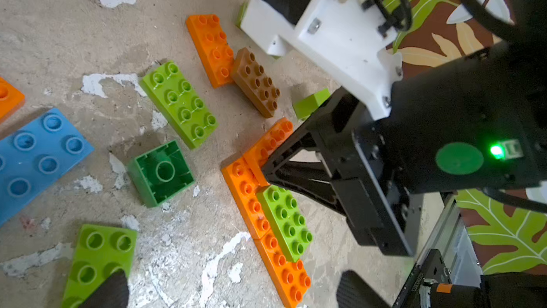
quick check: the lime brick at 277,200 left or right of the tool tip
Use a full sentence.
To reach the lime brick at 277,200, the hand has to go right.
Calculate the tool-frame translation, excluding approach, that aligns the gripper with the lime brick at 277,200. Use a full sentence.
The in-plane displacement from the gripper axis to the lime brick at 277,200 amounts to 3.5cm right and 5.7cm down.
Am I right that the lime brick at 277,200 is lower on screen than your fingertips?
No.
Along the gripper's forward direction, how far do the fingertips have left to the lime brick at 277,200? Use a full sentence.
The lime brick at 277,200 lies ahead of the gripper tips, along the gripper axis, by 11.5cm.
